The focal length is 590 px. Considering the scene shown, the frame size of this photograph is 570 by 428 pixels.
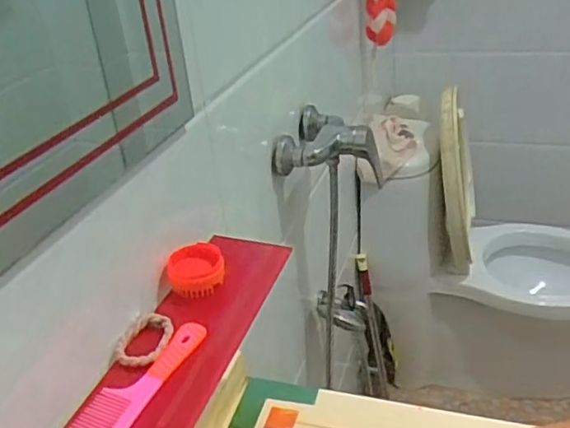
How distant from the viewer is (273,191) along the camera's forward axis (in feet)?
3.066

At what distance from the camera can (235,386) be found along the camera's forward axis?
784mm

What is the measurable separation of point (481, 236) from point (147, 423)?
55.41 inches

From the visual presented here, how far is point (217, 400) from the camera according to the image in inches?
29.73

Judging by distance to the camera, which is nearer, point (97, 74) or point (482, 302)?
point (482, 302)

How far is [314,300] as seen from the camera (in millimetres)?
1242

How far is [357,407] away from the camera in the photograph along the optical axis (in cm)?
75.1

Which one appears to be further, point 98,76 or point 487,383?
point 98,76

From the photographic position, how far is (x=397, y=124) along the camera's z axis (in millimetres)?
1551

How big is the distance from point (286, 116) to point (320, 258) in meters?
0.332

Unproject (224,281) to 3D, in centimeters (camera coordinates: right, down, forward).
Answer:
(-6.4, 7.1, 62.3)

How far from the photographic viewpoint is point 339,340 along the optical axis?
1.660 metres

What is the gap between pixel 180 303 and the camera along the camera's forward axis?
0.608 m

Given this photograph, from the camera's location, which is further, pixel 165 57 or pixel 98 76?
pixel 98 76

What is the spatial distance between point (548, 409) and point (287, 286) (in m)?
0.951

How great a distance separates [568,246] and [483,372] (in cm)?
42.6

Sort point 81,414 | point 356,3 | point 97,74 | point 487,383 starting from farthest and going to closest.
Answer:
point 97,74 > point 487,383 > point 356,3 > point 81,414

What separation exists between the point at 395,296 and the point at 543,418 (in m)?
0.554

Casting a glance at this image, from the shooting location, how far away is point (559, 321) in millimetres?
1467

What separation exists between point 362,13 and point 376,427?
103.1 centimetres

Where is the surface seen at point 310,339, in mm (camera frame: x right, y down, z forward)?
(54, 263, 1240)

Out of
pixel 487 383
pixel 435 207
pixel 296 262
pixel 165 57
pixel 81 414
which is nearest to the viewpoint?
pixel 81 414

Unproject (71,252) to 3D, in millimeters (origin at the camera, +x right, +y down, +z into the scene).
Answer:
(-181, 32, 502)
